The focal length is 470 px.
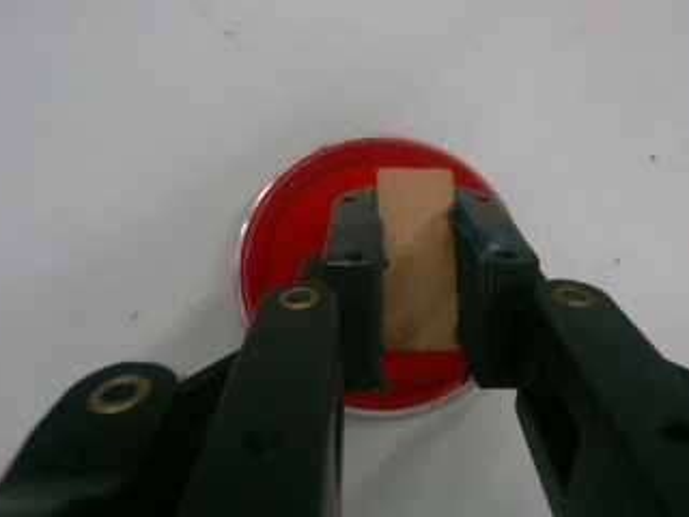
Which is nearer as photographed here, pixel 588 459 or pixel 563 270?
pixel 588 459

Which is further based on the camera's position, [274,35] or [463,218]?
[274,35]

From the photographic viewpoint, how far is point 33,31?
163mm

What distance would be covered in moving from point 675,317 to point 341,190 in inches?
4.31

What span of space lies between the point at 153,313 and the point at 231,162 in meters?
0.05

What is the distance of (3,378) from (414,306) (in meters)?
0.12

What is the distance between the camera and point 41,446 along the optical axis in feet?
0.18

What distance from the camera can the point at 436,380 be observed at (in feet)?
0.39

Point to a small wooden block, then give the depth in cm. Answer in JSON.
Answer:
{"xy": [420, 263], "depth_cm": 9.4}

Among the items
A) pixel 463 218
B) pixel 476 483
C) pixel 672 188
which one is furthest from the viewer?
pixel 672 188

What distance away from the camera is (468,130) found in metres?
0.15

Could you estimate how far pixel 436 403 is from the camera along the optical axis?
0.423 feet

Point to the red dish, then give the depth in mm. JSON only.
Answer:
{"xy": [287, 229], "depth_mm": 131}

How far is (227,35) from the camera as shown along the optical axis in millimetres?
162

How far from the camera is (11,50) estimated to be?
161mm

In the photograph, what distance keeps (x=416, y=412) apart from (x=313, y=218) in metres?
0.06

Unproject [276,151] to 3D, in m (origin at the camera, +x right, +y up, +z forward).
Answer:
(-0.021, 0.034, 0.151)

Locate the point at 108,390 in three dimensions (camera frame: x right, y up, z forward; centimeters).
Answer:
(-3.1, -1.7, 6.4)

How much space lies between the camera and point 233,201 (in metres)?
0.15
